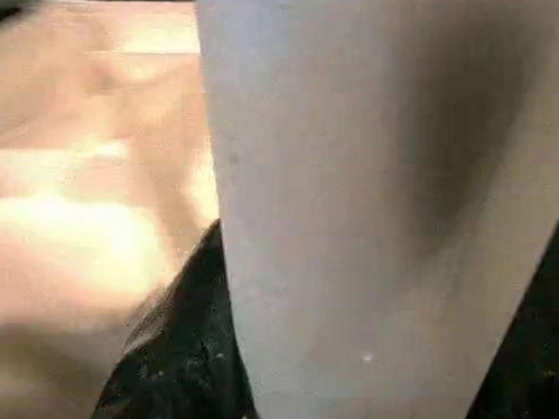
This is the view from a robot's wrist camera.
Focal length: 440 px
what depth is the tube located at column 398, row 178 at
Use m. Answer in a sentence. In this image, the depth of the tube located at column 398, row 178 is roughly 0.048 meters.
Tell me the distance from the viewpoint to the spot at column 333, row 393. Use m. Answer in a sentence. From where the picture was taken, the spot at column 333, row 393 is about 0.067 meters away.
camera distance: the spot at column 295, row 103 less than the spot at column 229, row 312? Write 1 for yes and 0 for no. 1
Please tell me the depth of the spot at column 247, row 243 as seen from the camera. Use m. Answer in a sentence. The range from the camera to the spot at column 247, row 243 is 0.061 meters.
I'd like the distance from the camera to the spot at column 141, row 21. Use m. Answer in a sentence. From the lens, the spot at column 141, row 21 is about 0.458 meters away.
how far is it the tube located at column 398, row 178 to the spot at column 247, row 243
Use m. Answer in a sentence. The estimated distance from the spot at column 247, row 243 to the tube located at column 398, row 178 is 0.024 meters.
